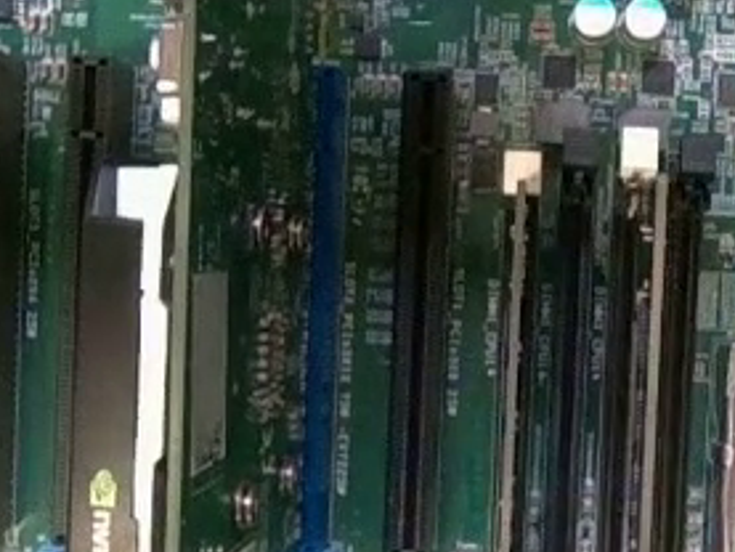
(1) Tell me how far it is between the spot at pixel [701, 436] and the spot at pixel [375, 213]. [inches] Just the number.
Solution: 3.0
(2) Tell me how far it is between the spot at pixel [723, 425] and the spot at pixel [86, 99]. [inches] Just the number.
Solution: 5.2
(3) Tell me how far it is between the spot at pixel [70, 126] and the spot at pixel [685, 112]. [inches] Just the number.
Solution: 4.5
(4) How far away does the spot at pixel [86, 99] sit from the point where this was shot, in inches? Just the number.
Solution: 8.0
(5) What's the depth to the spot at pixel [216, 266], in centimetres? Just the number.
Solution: 14.5
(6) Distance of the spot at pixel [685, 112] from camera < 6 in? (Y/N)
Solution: N.
